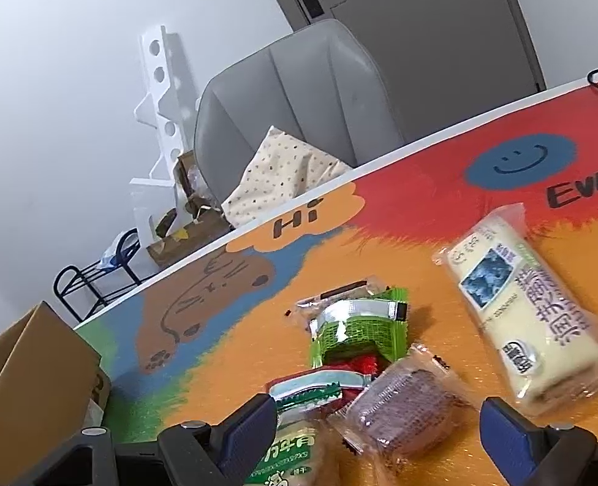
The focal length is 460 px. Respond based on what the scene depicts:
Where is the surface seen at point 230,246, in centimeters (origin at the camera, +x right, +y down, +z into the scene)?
(-7.6, 0.2, 50.0)

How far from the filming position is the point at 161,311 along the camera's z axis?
0.463m

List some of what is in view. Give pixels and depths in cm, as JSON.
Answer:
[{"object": "green wrapper", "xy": [362, 330], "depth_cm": 23.3}, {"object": "open cardboard box", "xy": [13, 398], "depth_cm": 25.8}, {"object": "purple snack pack", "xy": [400, 416], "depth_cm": 17.4}, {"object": "long cream bread roll pack", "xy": [527, 312], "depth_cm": 17.3}, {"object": "green-and-white milk biscuit pack", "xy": [288, 465], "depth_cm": 18.4}]

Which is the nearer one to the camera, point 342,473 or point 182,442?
point 182,442

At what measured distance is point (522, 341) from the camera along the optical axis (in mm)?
167

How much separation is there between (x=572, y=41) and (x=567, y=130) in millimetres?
1257

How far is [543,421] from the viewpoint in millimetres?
157

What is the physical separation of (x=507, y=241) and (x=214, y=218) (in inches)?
64.59

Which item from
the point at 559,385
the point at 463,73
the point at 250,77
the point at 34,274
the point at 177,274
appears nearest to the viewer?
the point at 559,385

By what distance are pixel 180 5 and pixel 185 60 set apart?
0.246 metres

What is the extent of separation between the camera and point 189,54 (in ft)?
5.892

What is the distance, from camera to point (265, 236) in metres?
0.468

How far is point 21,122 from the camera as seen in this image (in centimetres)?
195.6

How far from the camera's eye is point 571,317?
154mm

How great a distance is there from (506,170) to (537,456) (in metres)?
0.298

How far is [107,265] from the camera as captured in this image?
6.259 feet

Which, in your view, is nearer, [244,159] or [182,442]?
[182,442]

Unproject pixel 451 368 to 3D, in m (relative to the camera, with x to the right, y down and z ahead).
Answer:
(0.074, 0.061, 0.210)
